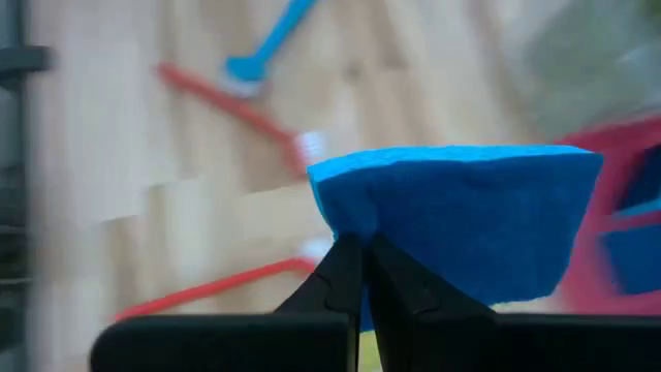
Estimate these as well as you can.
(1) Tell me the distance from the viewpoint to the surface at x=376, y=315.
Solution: about 0.087 meters
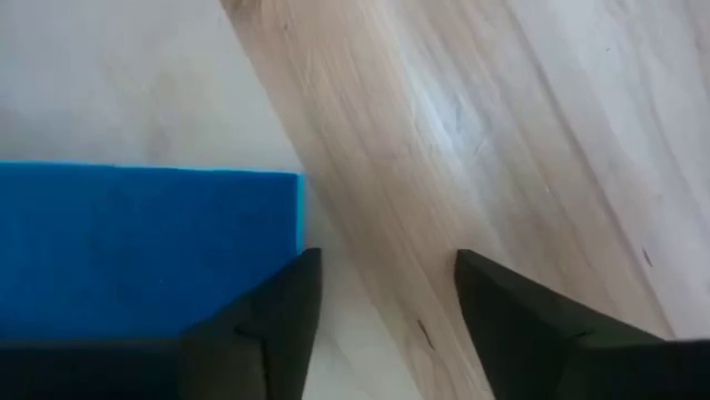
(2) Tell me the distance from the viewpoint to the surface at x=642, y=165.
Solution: about 0.106 meters
